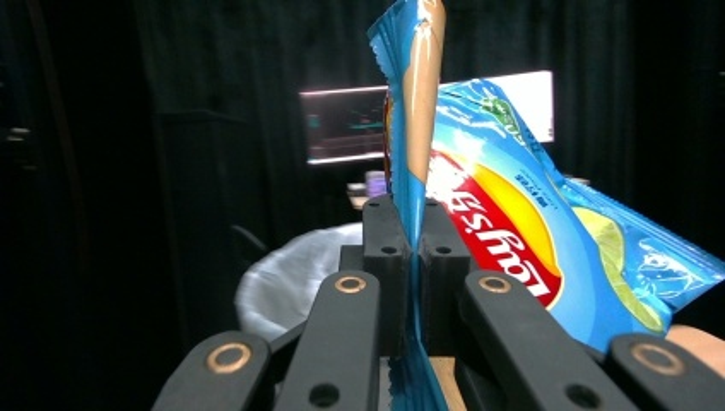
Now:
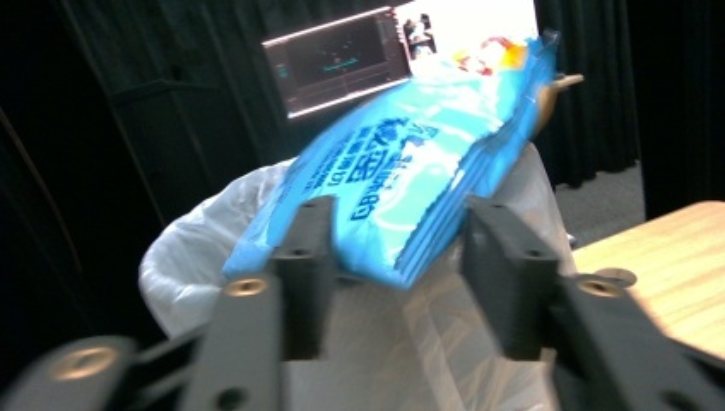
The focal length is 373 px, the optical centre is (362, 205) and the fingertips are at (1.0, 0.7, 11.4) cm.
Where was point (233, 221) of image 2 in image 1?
[294, 273]
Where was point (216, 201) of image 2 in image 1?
[287, 255]
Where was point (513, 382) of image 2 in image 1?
out of view
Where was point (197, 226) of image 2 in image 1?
[270, 275]
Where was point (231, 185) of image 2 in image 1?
[298, 243]
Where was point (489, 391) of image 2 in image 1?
out of view
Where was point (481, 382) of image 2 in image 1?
out of view
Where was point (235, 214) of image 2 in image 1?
[298, 269]
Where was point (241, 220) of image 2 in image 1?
[300, 272]
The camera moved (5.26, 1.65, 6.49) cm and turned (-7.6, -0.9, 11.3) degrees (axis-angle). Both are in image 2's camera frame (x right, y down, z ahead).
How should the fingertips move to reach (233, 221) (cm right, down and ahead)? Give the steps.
Same point in image 1: (294, 273)
Lens distortion: small
Without the rotation = (294, 273) rotated by (7.6, 0.9, -11.3) degrees = (311, 234)
Disparity in x = 311 − 233 = 78 px
Pixels from centre = 311 − 362 = -51 px
Depth = (focal length × move right − pixels from centre × move ahead) ÷ disparity = (373 × 5.26 − (-51) × 6.49) ÷ 78 = (1961.98 − (-330.99)) ÷ 78 = 2292.97 ÷ 78 = 29.4 cm
Right of the camera = (x − centre x) × depth ÷ focal length = (233 − 362) × 29.4 ÷ 373 = -10.2 cm
Down from the camera = (y − centre y) × depth ÷ focal length = (221 − 205) × 29.4 ÷ 373 = 1.3 cm
From the fingertips = (right, down, depth) − fingertips = (-10.2, 1.3, 29.4) − (1.0, 0.7, 11.4) = (-11.2, 0.6, 18.0) cm
Would the fingertips close on that exact spot? no
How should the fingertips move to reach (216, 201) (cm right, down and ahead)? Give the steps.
Same point in image 1: (287, 255)
Lens distortion: small
Without the rotation = (287, 255) rotated by (7.6, 0.9, -11.3) degrees = (300, 218)
Disparity in x = 300 − 216 = 84 px
Pixels from centre = 300 − 362 = -62 px
Depth = (focal length × move right − pixels from centre × move ahead) ÷ disparity = (373 × 5.26 − (-62) × 6.49) ÷ 84 = (1961.98 − (-402.38)) ÷ 84 = 2364.36 ÷ 84 = 28.1 cm
Right of the camera = (x − centre x) × depth ÷ focal length = (216 − 362) × 28.1 ÷ 373 = -11.0 cm
Down from the camera = (y − centre y) × depth ÷ focal length = (201 − 205) × 28.1 ÷ 373 = -0.3 cm
From the fingertips = (right, down, depth) − fingertips = (-11.0, -0.3, 28.1) − (1.0, 0.7, 11.4) = (-12.0, -1.0, 16.7) cm
Would the fingertips close on that exact spot? no
